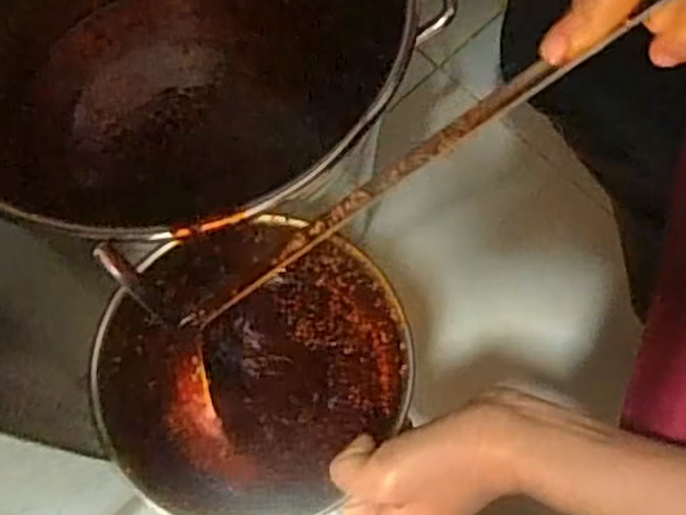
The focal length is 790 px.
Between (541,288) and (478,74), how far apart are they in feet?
0.787

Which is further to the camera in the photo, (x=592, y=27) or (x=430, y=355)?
(x=430, y=355)

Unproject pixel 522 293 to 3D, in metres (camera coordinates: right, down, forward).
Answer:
(0.165, 0.033, 0.724)

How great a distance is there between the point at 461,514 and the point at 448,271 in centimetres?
38.4

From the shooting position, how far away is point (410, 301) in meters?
0.729

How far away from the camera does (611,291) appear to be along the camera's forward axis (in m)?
0.715

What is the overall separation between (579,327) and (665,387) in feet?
1.089

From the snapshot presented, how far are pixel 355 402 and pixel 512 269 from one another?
0.319 metres

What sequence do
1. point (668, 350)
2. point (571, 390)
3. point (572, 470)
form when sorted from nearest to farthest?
1. point (572, 470)
2. point (668, 350)
3. point (571, 390)

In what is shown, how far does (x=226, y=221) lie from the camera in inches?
16.59

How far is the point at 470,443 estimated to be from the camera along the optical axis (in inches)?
14.15

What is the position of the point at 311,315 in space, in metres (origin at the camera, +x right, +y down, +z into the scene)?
(-0.018, 0.035, 0.475)

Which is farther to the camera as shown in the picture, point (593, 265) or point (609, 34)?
point (593, 265)

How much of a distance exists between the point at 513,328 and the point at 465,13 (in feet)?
1.073

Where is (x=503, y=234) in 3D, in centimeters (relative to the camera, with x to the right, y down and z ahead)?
(14.9, -2.2, 73.6)

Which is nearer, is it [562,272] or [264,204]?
[264,204]

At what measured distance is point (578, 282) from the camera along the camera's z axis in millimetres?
720

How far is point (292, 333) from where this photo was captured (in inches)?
18.38

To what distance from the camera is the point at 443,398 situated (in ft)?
2.299

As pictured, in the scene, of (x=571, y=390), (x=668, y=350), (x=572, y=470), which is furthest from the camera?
(x=571, y=390)

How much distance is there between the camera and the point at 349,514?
388mm

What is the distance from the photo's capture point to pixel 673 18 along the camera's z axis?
0.872 feet

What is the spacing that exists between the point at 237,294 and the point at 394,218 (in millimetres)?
394
